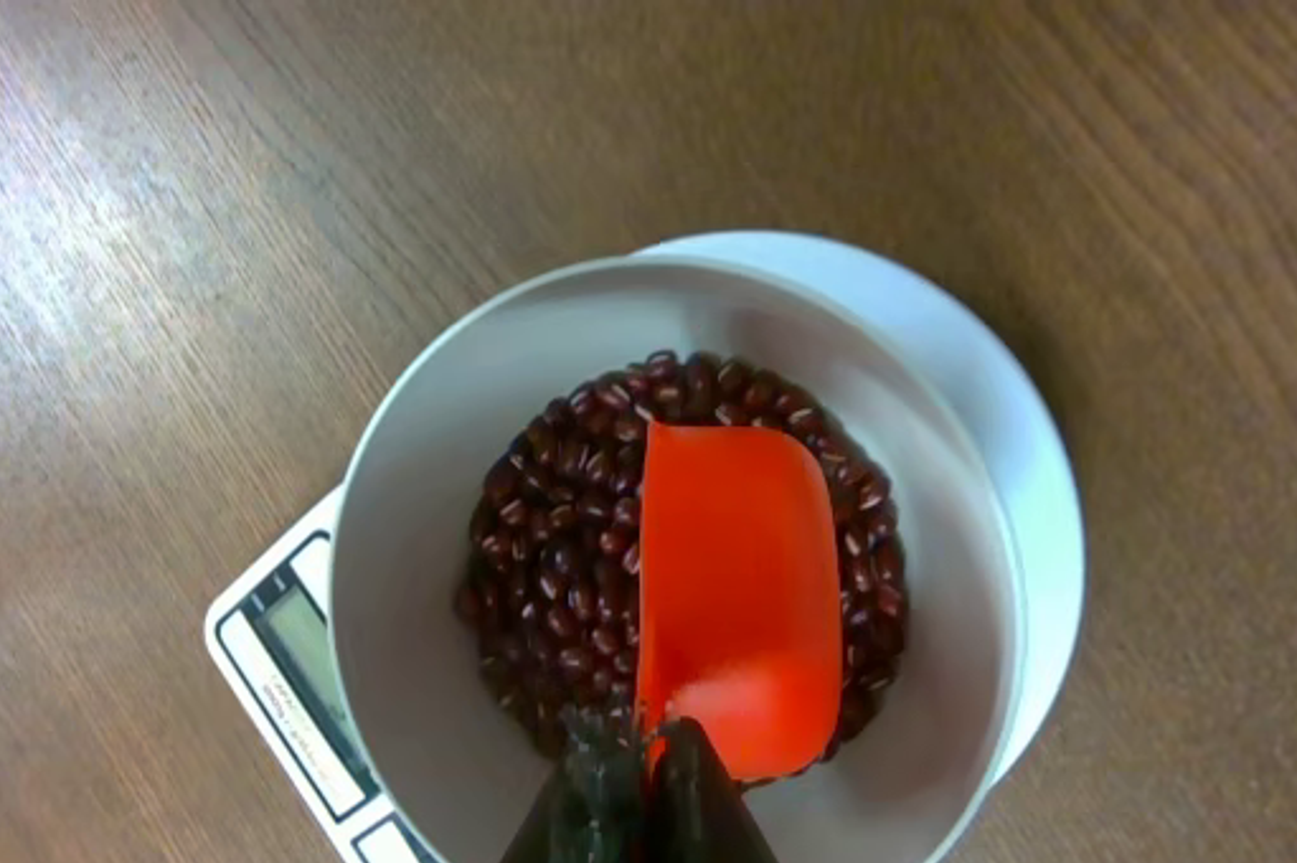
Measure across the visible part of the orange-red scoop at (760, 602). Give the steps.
Physical span ≈ 2.7 cm
Opposite edges: (644, 600), (839, 604)
Span in pixels = √((839 - 644)² + (604 - 600)²) = 195 px
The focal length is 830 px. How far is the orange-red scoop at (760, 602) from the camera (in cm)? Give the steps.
Depth = focal length · physical span / span in pixels = 830 · 2.7 / 195 = 11.5 cm
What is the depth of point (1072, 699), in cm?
20.4
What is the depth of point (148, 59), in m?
0.256
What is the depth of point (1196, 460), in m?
0.196
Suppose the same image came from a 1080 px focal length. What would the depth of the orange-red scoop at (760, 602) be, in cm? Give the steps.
Depth = focal length · physical span / span in pixels = 1080 · 2.7 / 195 = 15.0 cm
